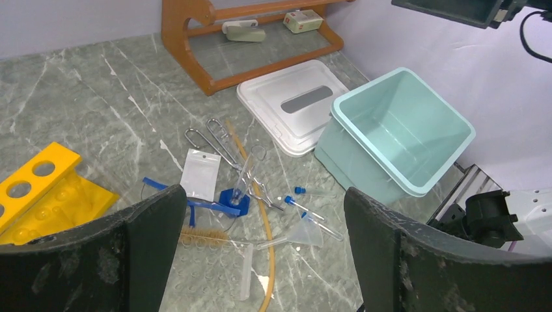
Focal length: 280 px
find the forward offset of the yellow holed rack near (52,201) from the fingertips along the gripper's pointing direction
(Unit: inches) 4.4
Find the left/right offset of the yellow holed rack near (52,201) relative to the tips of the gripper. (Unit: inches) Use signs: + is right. -11.9
